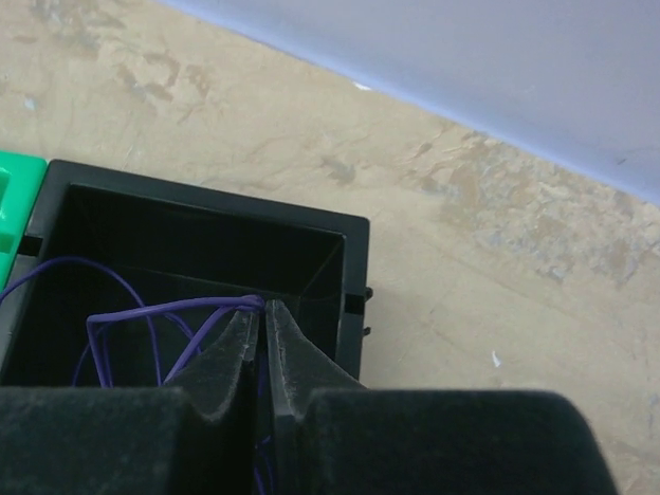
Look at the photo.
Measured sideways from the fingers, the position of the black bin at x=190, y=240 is 30mm left.
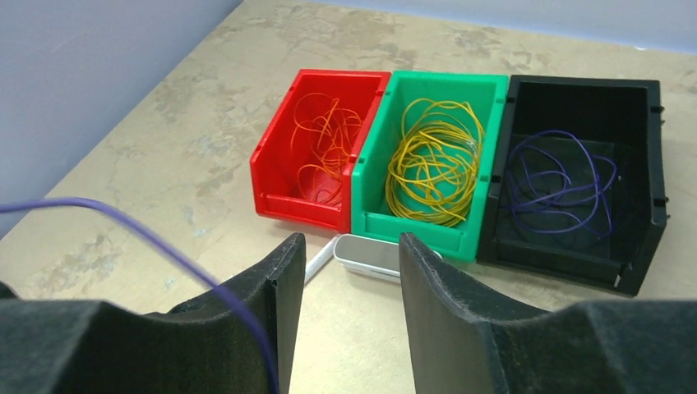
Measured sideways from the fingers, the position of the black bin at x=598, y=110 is 234mm right.
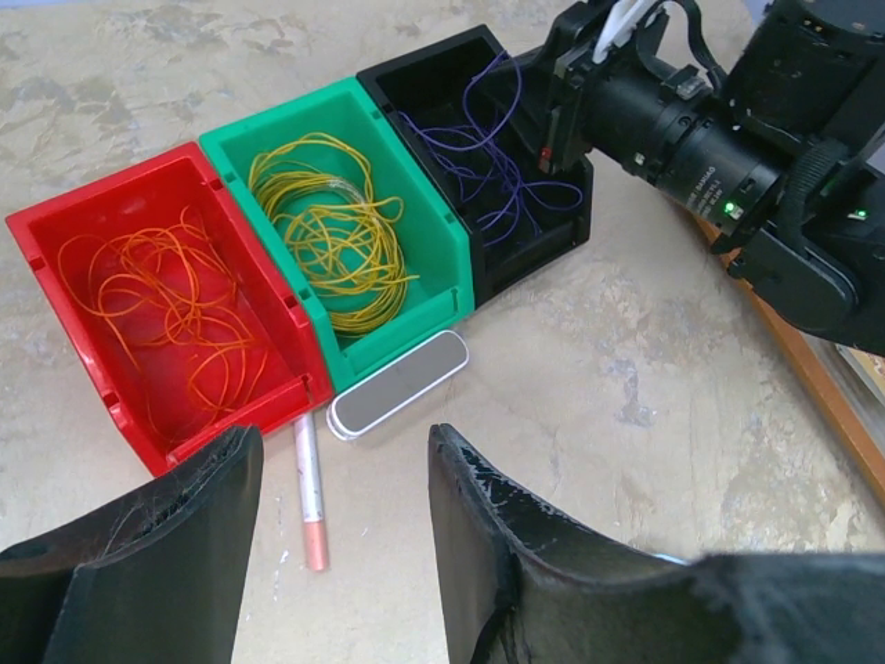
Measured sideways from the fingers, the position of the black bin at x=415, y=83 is 40mm right.
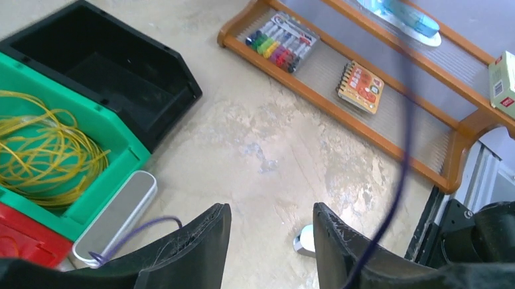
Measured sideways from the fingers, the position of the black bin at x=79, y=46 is 272mm left.
